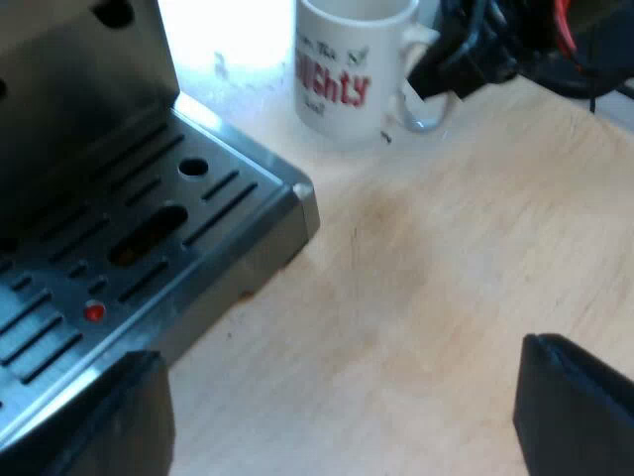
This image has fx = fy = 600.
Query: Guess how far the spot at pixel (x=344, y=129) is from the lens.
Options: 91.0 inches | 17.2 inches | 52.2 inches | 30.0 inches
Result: 17.2 inches
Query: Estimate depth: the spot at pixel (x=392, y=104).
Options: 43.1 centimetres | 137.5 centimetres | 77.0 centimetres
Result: 43.1 centimetres
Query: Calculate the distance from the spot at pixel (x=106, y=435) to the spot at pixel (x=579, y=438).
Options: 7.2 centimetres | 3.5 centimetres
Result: 7.2 centimetres
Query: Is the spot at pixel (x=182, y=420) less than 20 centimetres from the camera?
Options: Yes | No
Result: No
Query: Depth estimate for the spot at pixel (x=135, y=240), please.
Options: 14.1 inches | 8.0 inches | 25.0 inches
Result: 14.1 inches
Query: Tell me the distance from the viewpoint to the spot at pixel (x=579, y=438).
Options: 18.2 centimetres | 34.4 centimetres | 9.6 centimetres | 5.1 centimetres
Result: 9.6 centimetres
